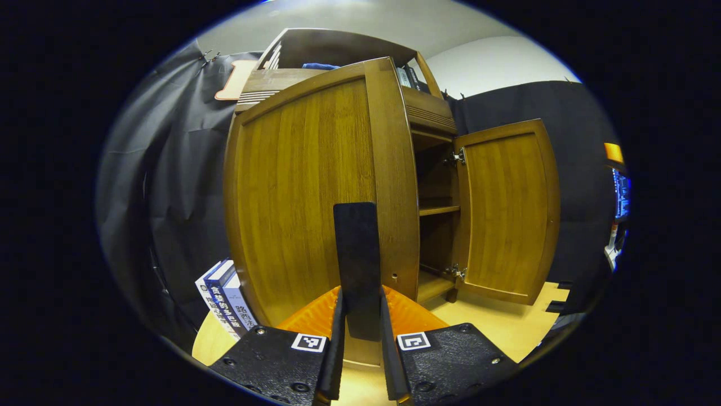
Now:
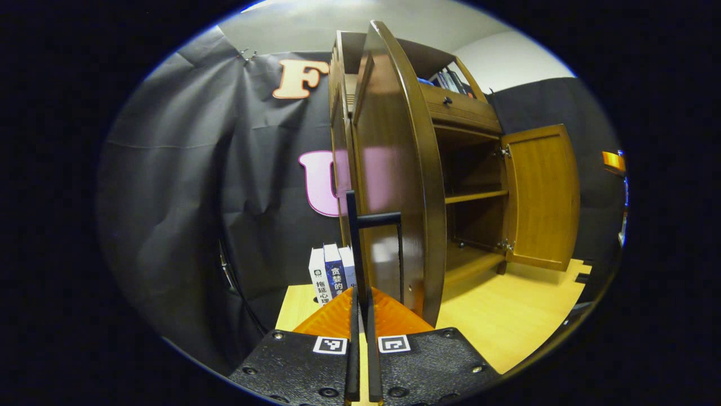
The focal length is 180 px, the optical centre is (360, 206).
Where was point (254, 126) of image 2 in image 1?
[190, 129]
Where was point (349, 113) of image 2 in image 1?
[241, 111]
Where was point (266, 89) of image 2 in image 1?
[211, 91]
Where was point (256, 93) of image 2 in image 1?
[202, 95]
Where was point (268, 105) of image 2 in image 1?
[209, 107]
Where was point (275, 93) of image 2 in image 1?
[216, 95]
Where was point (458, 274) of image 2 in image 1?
hidden
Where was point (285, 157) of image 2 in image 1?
[213, 162]
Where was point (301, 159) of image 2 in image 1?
hidden
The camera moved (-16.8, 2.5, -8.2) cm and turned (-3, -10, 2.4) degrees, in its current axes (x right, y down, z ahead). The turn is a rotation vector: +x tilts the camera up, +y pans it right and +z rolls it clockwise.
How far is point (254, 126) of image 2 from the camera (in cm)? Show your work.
Match in image 1: (190, 129)
Lens distortion: too large to triangulate
Depth ≈ 55.2 cm
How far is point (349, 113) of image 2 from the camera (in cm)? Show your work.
Match in image 1: (241, 111)
Lens distortion: too large to triangulate
Depth ≈ 32.9 cm
